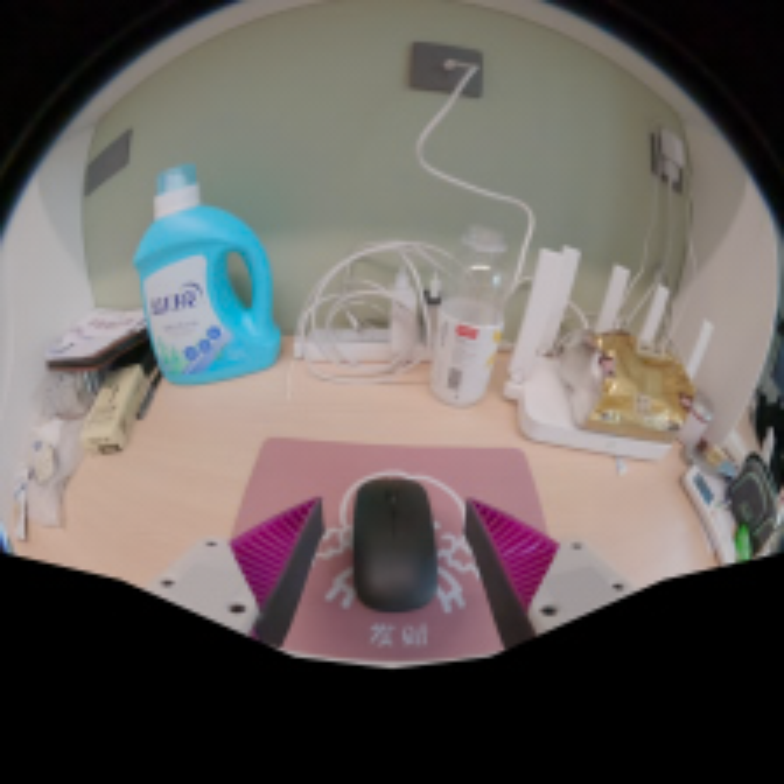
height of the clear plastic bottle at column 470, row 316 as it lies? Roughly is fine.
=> 18 centimeters
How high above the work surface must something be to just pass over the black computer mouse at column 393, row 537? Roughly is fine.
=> 4 centimeters
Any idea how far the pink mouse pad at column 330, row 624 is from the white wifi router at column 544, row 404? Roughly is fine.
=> 28 centimeters
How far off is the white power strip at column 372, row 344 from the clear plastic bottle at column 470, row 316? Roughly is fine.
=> 15 centimeters
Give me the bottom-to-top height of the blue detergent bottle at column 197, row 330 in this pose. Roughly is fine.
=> 26 centimeters
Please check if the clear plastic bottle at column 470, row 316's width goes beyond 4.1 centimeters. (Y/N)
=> Y
